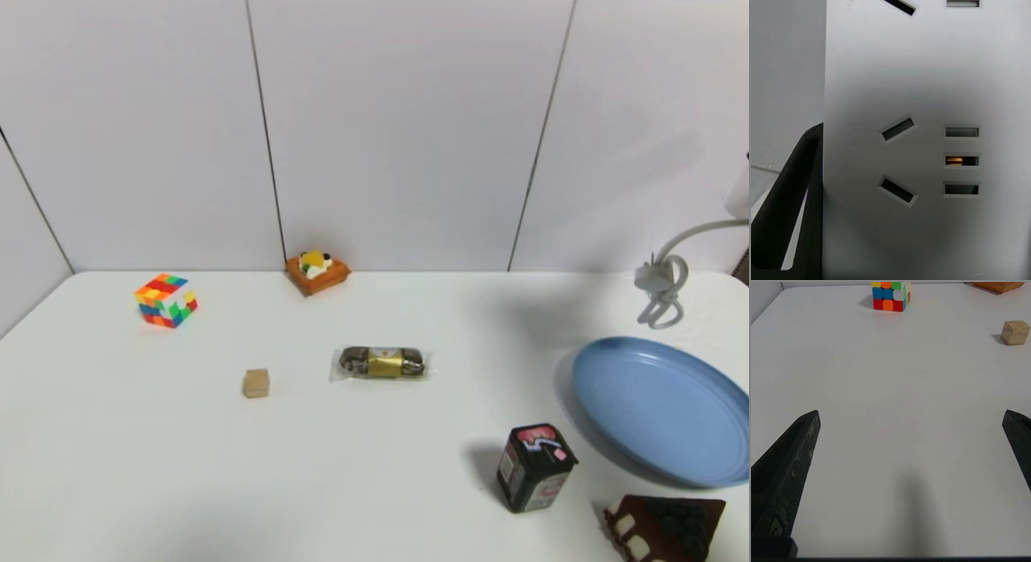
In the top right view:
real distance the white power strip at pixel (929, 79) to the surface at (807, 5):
26 cm
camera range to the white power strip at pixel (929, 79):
11 cm
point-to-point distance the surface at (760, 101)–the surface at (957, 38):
30 cm
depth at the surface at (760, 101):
38 cm
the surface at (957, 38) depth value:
11 cm
